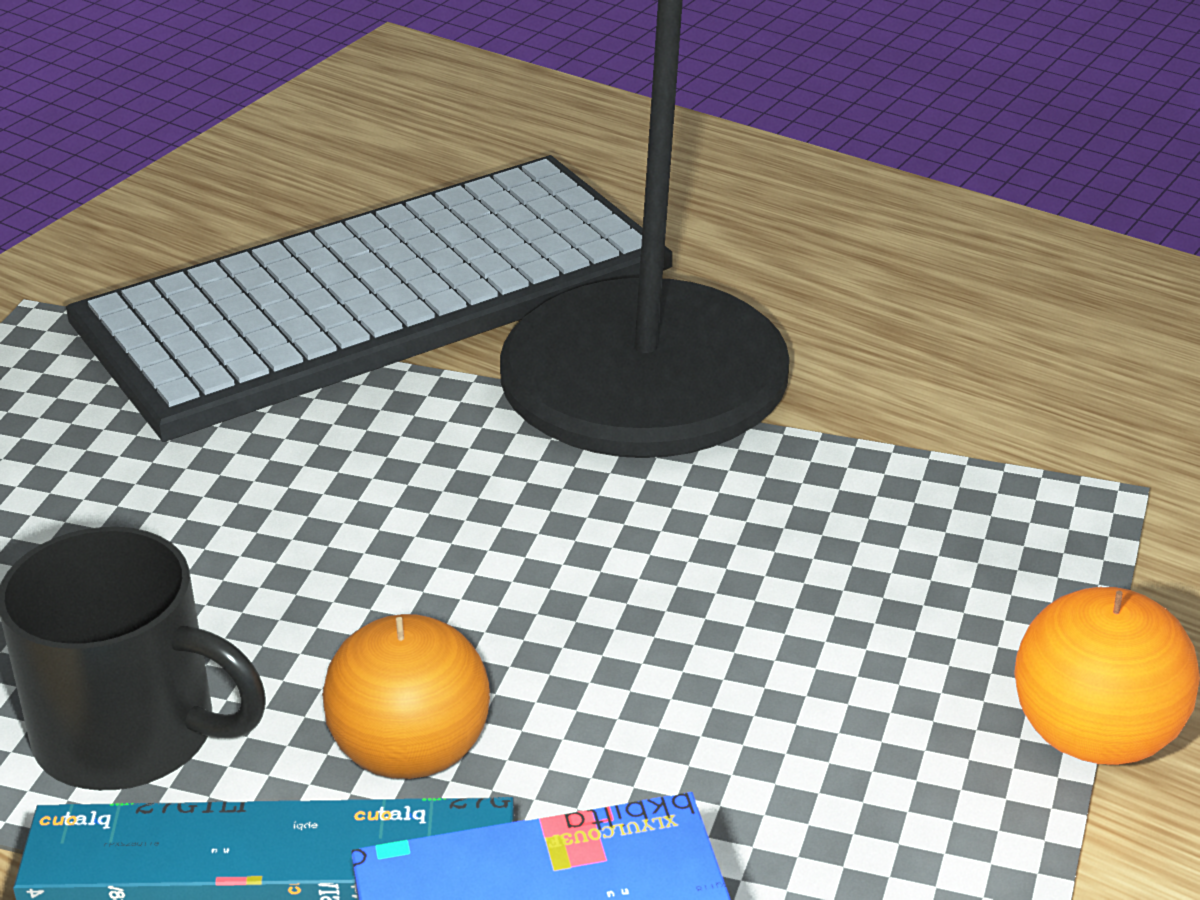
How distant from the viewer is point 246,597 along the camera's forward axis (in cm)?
99.4

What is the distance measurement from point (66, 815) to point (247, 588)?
18.7cm

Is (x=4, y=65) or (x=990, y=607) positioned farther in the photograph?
(x=4, y=65)

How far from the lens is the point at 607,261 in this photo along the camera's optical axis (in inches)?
47.06

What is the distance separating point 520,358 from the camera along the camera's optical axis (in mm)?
1114

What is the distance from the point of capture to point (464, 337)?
1158 mm

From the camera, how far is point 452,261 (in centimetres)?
119.3

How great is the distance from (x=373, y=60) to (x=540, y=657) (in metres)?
0.601

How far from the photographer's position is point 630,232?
1.214 meters

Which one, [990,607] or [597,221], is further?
[597,221]

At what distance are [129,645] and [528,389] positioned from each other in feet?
0.973

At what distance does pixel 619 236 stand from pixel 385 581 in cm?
29.5

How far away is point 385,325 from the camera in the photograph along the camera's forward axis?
114.2cm

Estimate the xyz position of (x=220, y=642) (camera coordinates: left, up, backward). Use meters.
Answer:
(0.150, -0.076, -0.868)

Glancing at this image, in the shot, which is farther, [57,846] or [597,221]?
[597,221]

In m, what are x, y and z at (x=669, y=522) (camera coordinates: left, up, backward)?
(-0.033, -0.034, -1.033)

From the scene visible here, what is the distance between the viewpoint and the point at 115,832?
2.710 feet
